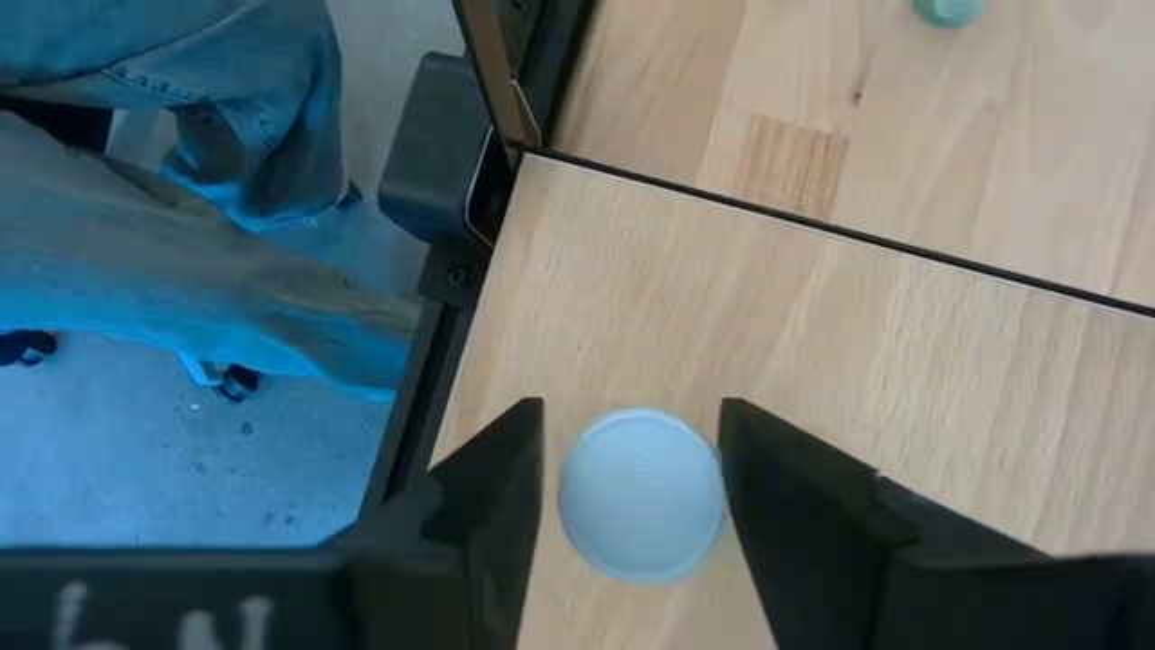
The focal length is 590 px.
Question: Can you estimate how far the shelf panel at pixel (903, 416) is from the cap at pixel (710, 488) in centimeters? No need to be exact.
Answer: Straight line: 9 cm.

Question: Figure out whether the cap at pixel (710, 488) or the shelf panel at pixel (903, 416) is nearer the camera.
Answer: The cap is closest.

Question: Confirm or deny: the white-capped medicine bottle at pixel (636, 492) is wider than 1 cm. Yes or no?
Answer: yes

